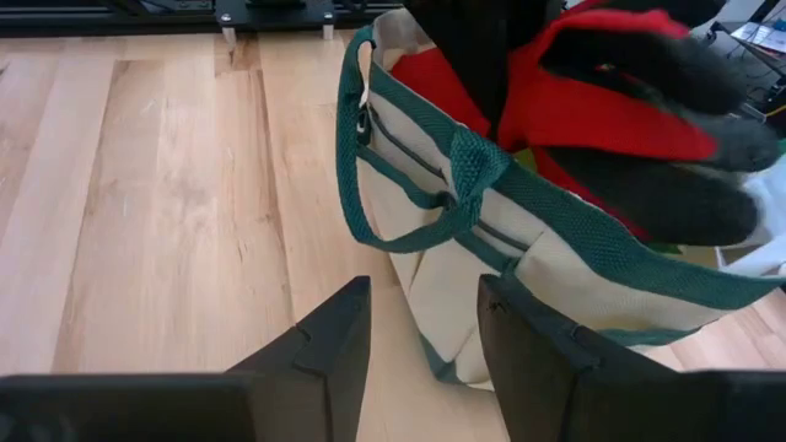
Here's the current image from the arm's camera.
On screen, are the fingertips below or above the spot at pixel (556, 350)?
In the shot, the fingertips are above the spot at pixel (556, 350).
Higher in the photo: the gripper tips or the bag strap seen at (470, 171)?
The bag strap seen at (470, 171) is higher in the photo.
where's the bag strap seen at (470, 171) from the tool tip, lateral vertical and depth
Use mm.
Move 20 mm right, 22 mm up and 49 mm forward.
